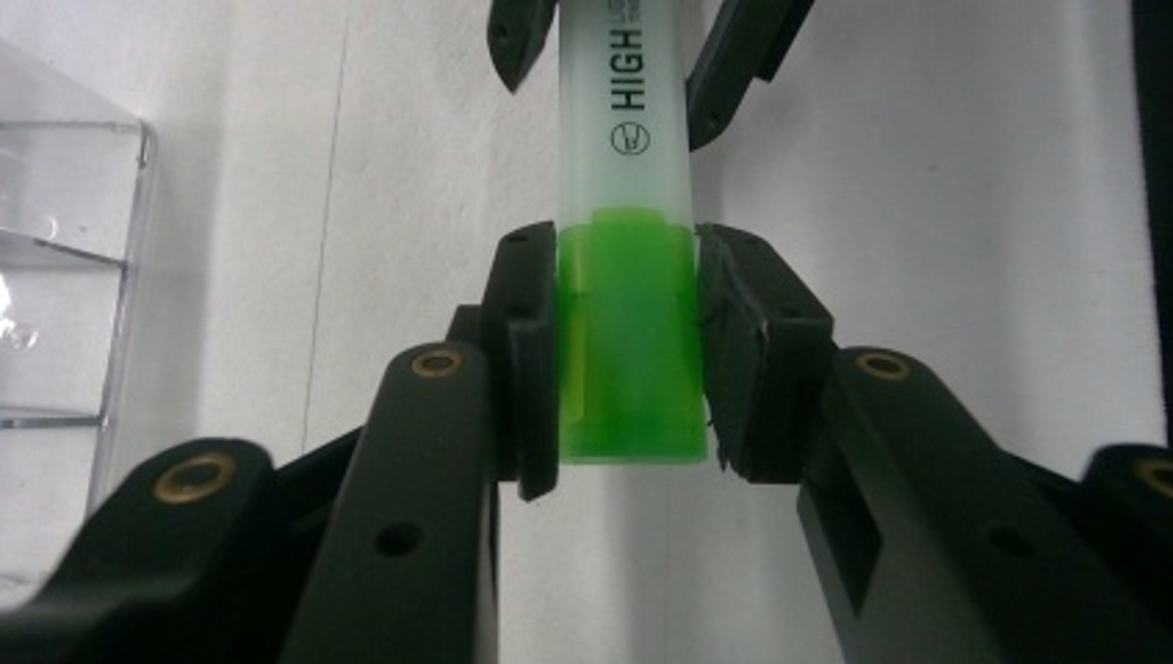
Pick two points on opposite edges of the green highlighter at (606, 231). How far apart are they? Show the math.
Real size ≈ 2.1 cm
Edges: (560, 231), (693, 231)
Size in pixels = 693 - 560 = 133 px
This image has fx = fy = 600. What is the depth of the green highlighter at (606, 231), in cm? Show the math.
Distance = focal length * real size / size in pixels = 600 * 2.1 / 133 = 9.5 cm
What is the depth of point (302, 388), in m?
0.154
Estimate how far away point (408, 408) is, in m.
0.070
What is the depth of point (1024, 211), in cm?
14.4
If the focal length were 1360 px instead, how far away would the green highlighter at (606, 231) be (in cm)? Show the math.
Distance = focal length * real size / size in pixels = 1360 * 2.1 / 133 = 21.5 cm
